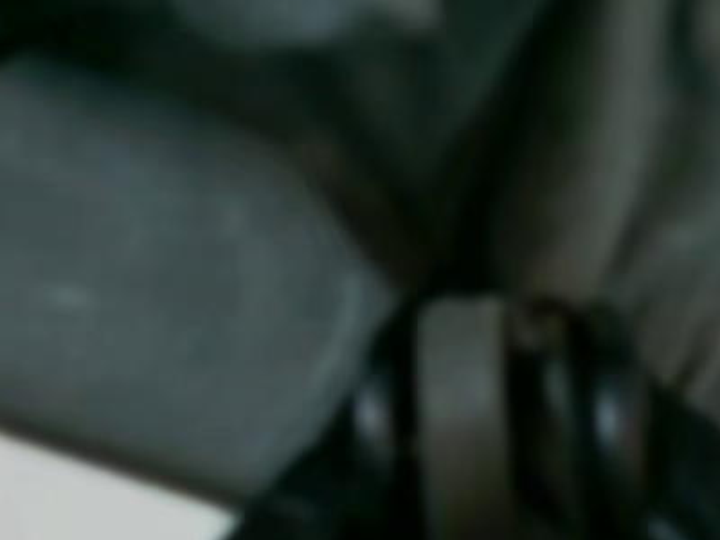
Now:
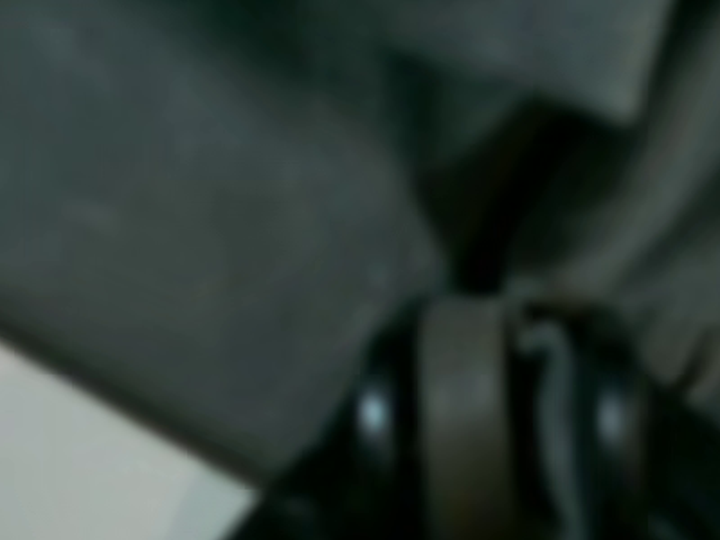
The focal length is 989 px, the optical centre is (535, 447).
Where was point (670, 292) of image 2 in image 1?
moved
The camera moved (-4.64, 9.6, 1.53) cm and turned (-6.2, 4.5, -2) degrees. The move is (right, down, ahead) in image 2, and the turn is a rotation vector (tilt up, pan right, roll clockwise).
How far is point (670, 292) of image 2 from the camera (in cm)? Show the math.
Match in image 1: it moved, so can't triangulate
Estimated depth ≈ 11.1 cm
